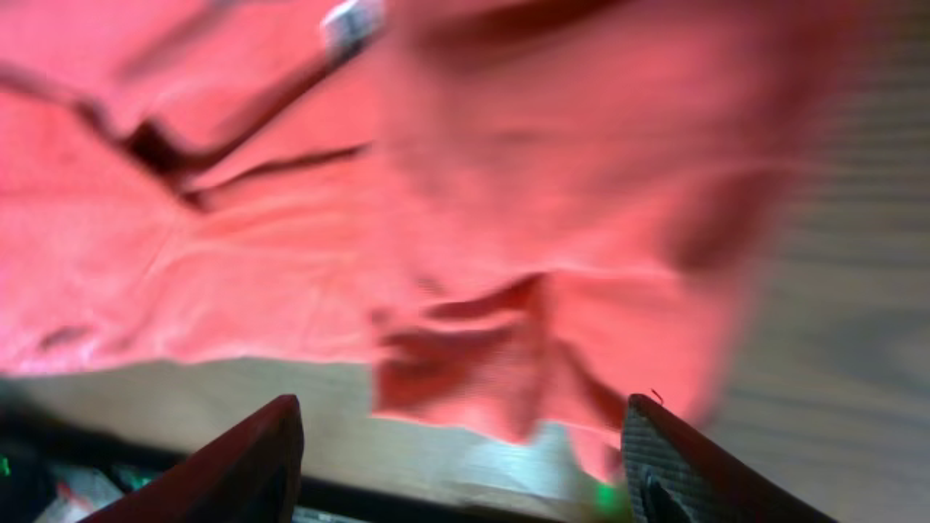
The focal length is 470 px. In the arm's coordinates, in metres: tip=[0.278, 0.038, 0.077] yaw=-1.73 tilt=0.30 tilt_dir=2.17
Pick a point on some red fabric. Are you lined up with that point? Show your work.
Red fabric: at (502, 256)
Going straight down, the gripper lands at: (519, 209)
Error right in the picture: about -0.005 m
Error up in the picture: about -0.020 m
Picture right, in the arm's axes = (cos(yaw), sin(yaw)) = (cos(-1.73), sin(-1.73)) = (-0.159, -0.987)
Picture up, in the arm's axes = (-sin(yaw), cos(yaw)) = (0.987, -0.159)
Move = error right * picture right + error up * picture up = -0.005 * (-0.159, -0.987) + (-0.020) * (0.987, -0.159) = (-0.019, 0.008) m
Goal = tip + move = (0.278, 0.038) + (-0.019, 0.008) = (0.259, 0.046) m
Length of the move = sqrt((-0.019)^2 + 0.008^2) = 0.021 m
Lined up (within 0.02 m)? 0.021 >= 0.02, so no
